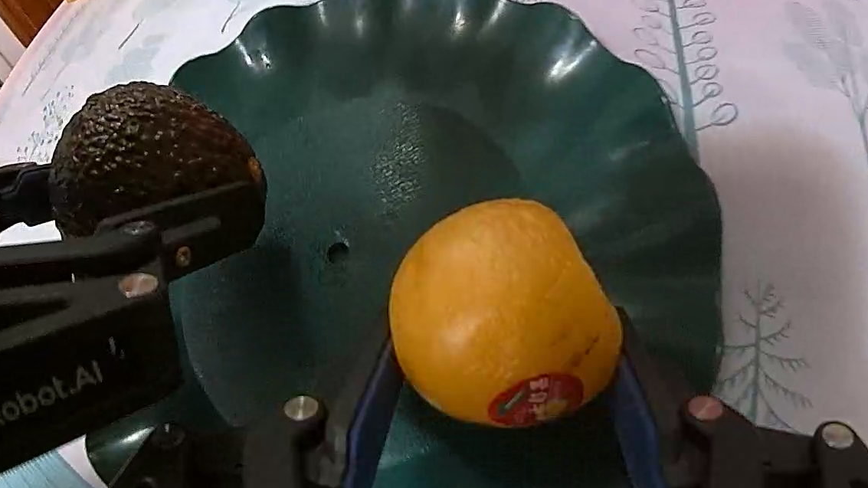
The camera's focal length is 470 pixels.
1. How far into the scene is the avocado, counting from the camera?
9.6 cm.
2. The orange vs the green plate, which is nearer the lens?
The orange.
3. Could a parallel gripper set to 7 cm close around the orange? Return a boolean.
True
